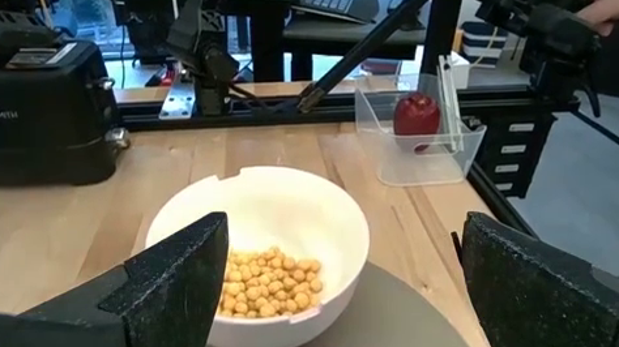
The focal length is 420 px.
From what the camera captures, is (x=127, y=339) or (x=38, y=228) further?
(x=38, y=228)

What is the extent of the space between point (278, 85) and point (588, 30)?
20.00 inches

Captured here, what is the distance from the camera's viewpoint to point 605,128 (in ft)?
8.224

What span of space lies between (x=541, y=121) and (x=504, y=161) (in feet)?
0.301

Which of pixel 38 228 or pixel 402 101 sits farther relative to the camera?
pixel 402 101

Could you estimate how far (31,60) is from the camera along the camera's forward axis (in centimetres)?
48.7

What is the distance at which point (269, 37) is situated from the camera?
93.6 cm

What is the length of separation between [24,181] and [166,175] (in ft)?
0.584

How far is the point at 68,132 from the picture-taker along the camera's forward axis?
20.02 inches

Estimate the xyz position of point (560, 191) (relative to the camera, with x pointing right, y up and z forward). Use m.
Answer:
(1.173, -0.080, 1.990)

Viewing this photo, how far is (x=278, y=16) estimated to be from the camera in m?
0.909

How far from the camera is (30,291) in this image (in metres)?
0.407

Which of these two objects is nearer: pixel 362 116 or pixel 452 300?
pixel 452 300

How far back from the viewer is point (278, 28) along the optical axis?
924mm

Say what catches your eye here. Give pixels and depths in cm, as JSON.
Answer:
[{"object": "bowl", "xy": [257, 261], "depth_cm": 40.9}]

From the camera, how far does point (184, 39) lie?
588mm

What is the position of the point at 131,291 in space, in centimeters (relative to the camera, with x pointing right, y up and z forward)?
(-2.8, -1.8, 6.6)

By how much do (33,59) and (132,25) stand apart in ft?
1.872
